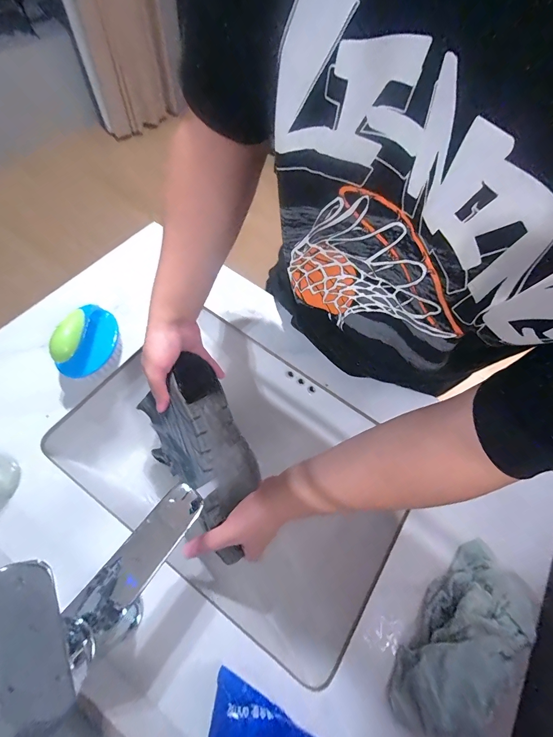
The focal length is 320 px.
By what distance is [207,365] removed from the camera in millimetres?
477

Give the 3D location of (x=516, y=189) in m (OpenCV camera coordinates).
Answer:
(0.118, -0.088, 0.157)

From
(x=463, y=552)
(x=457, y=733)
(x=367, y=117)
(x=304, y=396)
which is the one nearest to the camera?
(x=367, y=117)

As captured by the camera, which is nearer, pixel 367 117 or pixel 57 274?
pixel 367 117

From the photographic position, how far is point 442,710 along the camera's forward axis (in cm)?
30.5

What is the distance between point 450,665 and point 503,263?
0.367 meters

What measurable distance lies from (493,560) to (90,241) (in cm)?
242.6

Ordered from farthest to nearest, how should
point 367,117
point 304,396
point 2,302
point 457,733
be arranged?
point 2,302, point 304,396, point 457,733, point 367,117

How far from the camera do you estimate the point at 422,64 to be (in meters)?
0.167

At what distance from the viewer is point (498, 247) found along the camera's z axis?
0.580 feet

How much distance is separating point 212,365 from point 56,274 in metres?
2.038

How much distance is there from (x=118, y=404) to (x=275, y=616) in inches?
13.97

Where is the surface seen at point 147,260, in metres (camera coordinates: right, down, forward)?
(-0.235, -0.197, 0.584)

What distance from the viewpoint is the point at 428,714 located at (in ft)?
1.019

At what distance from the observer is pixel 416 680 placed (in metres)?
0.321

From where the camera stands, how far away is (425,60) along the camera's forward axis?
16.6 cm

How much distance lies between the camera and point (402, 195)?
0.710 feet

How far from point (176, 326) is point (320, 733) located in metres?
0.434

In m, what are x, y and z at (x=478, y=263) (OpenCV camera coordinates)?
(0.119, -0.062, 0.189)

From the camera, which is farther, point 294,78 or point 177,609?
point 177,609

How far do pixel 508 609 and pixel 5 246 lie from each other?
2.370m

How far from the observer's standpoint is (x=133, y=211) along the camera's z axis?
2096 millimetres

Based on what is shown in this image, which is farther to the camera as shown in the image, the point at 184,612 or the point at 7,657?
the point at 184,612
